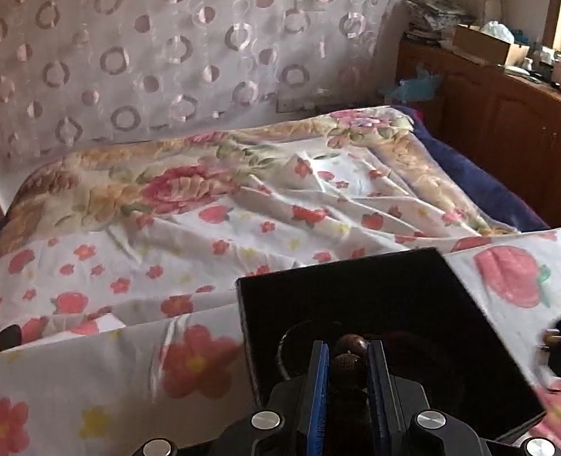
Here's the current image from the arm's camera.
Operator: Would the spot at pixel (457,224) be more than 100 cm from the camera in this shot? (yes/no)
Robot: No.
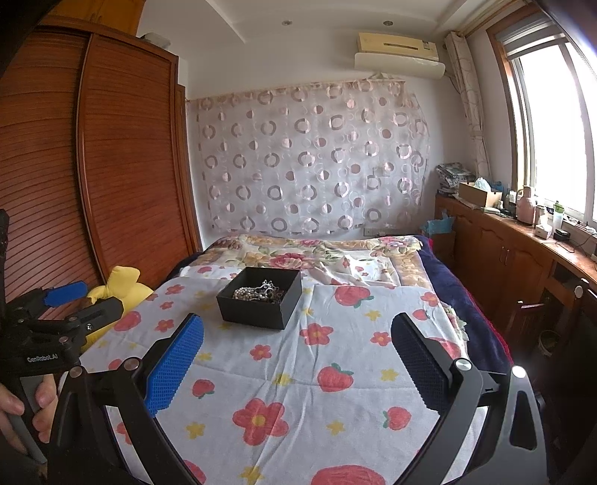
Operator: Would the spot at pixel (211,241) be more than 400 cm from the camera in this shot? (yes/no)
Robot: No.
